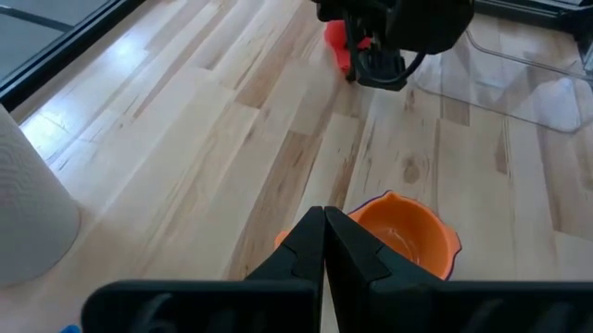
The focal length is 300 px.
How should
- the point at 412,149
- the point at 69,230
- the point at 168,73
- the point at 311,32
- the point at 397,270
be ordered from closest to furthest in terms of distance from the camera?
1. the point at 397,270
2. the point at 69,230
3. the point at 412,149
4. the point at 168,73
5. the point at 311,32

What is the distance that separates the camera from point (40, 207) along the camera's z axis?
22.5 cm

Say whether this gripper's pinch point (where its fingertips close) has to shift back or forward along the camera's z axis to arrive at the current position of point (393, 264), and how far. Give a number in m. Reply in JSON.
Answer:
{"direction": "back", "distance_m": 0.045}

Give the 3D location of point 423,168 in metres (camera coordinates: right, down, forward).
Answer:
(0.148, -0.001, 0.353)

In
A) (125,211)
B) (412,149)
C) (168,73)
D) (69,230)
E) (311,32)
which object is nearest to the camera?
(69,230)

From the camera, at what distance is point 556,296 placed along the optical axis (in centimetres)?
3.5

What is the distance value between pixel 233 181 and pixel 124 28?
0.33 meters

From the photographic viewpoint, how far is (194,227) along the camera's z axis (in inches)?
11.61

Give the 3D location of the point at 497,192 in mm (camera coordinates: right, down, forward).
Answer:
(228, 27, 341)

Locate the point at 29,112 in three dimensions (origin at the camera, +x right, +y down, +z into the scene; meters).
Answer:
(-0.324, -0.069, 0.357)

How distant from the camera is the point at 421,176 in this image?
0.35 metres

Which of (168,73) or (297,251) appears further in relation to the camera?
(168,73)

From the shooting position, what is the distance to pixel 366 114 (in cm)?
39.6

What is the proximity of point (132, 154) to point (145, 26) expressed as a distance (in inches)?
9.94

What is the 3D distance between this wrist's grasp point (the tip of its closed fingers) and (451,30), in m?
0.21

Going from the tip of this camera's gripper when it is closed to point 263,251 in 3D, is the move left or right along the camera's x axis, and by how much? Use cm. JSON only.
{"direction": "left", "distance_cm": 4.3}

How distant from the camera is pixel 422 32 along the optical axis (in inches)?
9.46

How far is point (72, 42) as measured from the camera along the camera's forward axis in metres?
0.41

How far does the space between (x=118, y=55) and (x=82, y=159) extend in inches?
7.21

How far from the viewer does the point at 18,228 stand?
21.2cm

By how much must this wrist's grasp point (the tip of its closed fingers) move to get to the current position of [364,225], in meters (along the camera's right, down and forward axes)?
(0.049, 0.031, 0.157)

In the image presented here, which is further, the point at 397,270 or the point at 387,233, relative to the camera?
the point at 387,233

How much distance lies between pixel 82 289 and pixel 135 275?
0.141 feet

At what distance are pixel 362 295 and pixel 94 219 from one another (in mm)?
313

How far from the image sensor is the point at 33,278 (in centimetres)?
25.8

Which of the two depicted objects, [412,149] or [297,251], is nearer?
[297,251]

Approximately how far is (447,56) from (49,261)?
0.57 m
